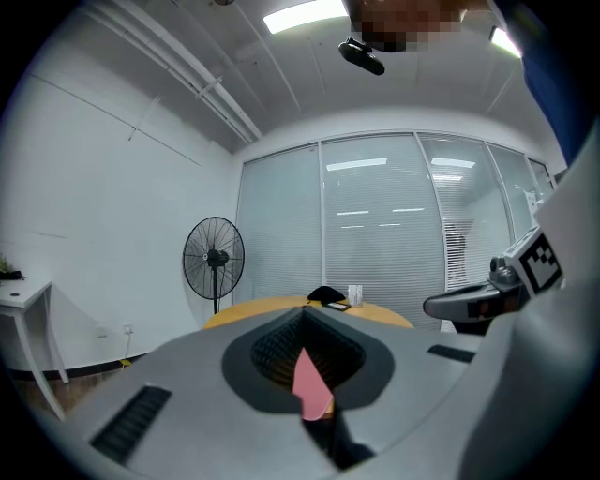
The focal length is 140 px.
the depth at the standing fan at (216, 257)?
About 46.1 inches

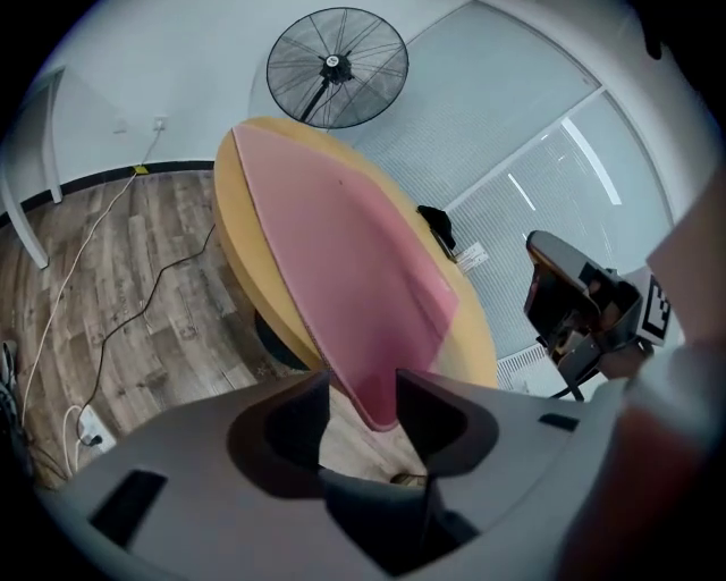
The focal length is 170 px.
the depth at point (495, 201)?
About 28.1 inches

